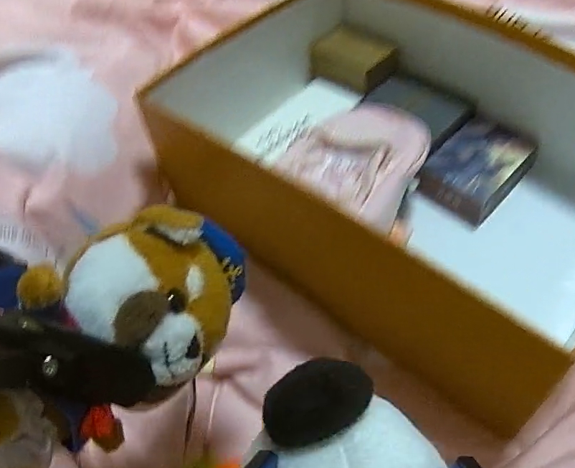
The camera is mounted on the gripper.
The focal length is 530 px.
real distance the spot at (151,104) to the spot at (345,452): 255 mm
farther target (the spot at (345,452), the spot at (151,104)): the spot at (151,104)
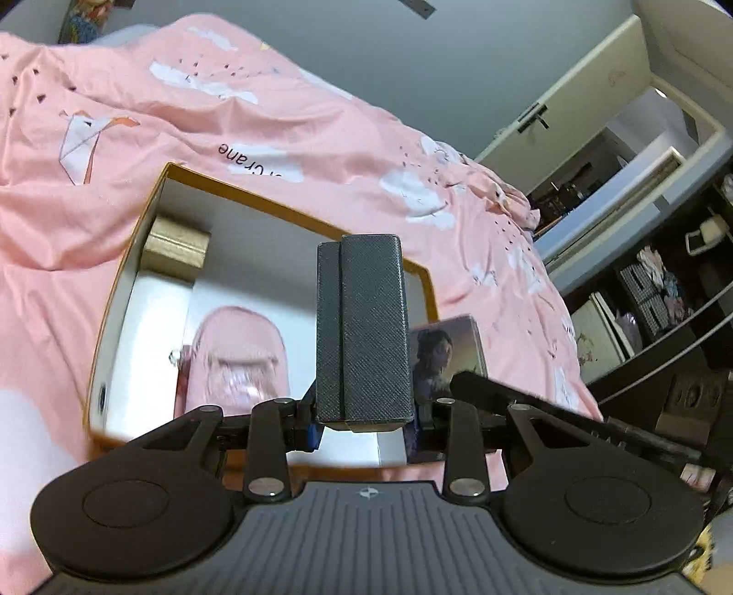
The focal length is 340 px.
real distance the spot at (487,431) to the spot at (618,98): 2780 mm
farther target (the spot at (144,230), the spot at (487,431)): the spot at (144,230)
